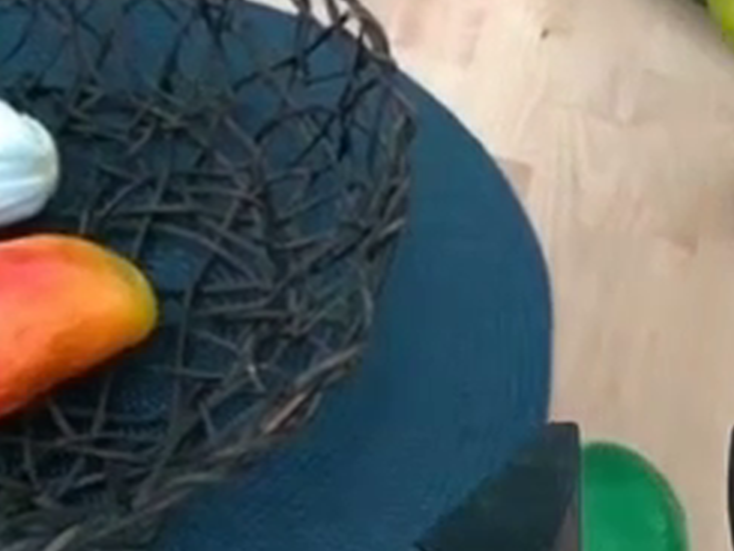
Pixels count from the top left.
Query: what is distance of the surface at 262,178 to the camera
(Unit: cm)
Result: 46.7 centimeters.
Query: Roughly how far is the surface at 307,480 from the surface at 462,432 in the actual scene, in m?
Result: 0.069 meters.
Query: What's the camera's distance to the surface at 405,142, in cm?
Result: 37.0 centimeters.
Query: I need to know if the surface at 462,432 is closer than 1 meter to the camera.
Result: Yep.
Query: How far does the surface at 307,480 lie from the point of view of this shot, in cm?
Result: 41.3 centimeters.
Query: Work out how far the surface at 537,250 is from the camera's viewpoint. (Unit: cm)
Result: 47.5 centimeters.
